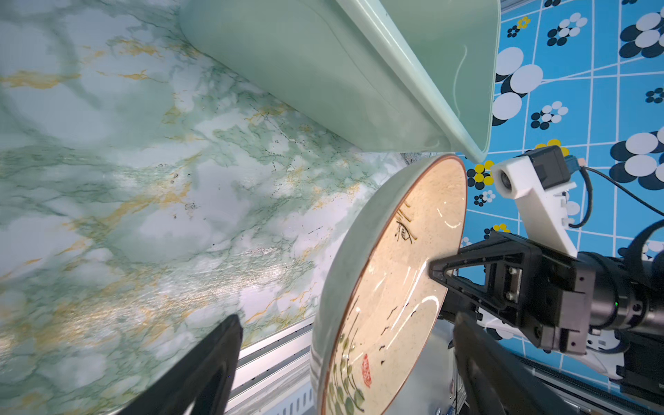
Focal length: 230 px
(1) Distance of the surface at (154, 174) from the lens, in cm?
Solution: 21.1
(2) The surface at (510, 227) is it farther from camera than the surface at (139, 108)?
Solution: Yes.
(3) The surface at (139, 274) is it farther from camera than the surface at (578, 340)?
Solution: Yes.
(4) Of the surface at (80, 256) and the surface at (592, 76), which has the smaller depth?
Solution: surface at (80, 256)
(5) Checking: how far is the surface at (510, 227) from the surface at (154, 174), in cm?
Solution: 85.0
